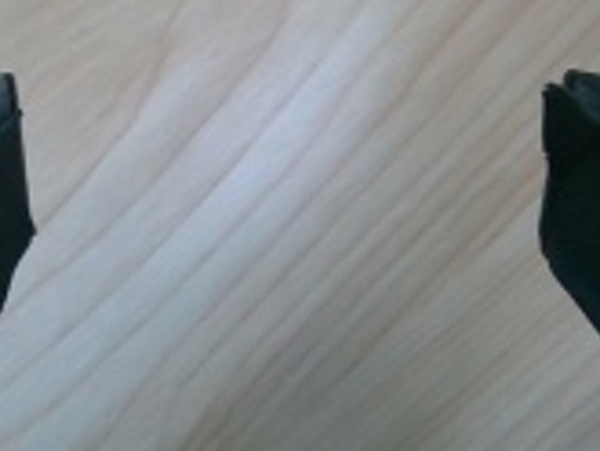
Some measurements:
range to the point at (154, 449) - 136 millimeters
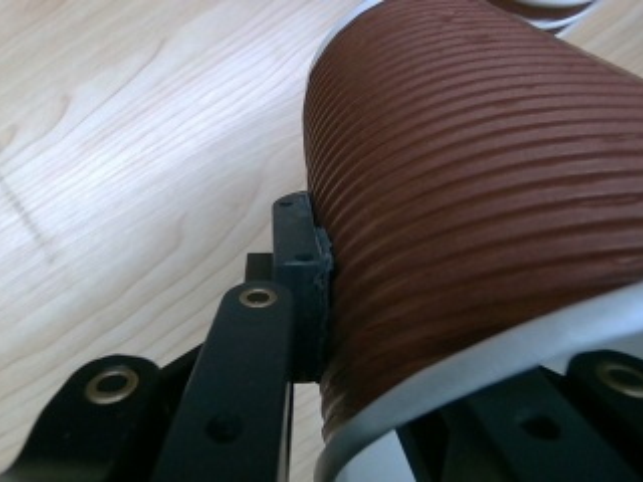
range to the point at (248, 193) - 240 millimeters
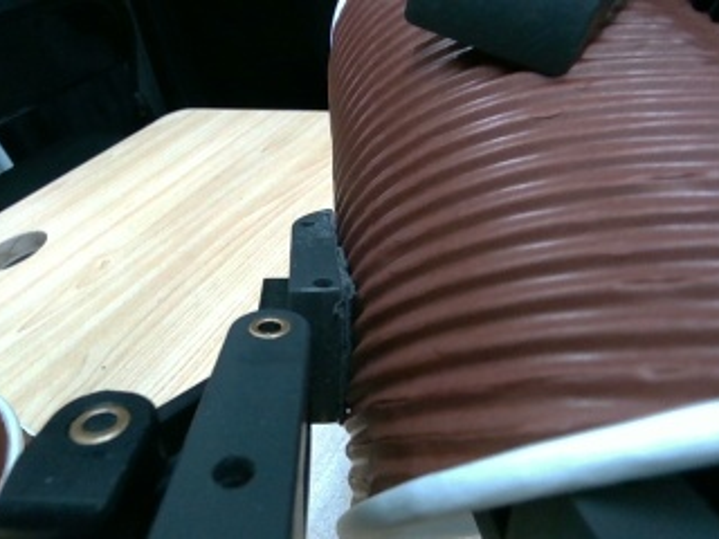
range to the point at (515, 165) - 70 millimeters
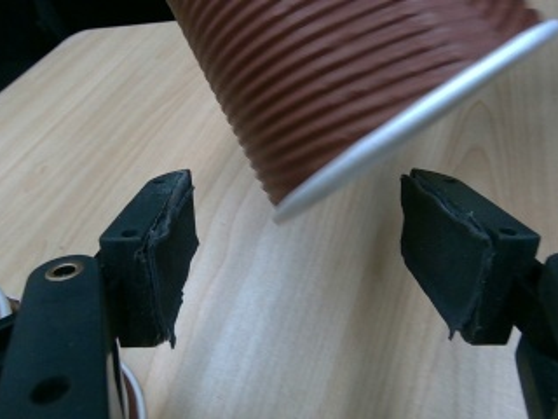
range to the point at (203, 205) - 226 millimeters
